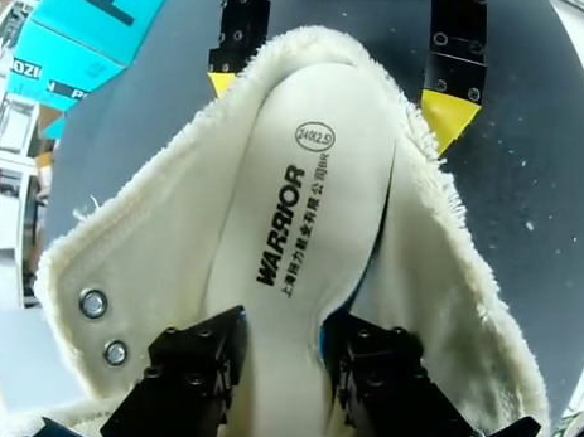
**The spot at (x=162, y=17) and the insole located at (x=308, y=194): distance? A rough figure will do.**
312 mm

**Tell me the distance from the viewpoint to the insole located at (x=308, y=194). A rough figure will do.**
100 mm

**Which one is closer to the lens, the spot at (x=261, y=73) or the spot at (x=96, y=111), in this image?**
The spot at (x=261, y=73)

**which one closer to camera, the spot at (x=206, y=350) or the spot at (x=314, y=189)?**
The spot at (x=206, y=350)

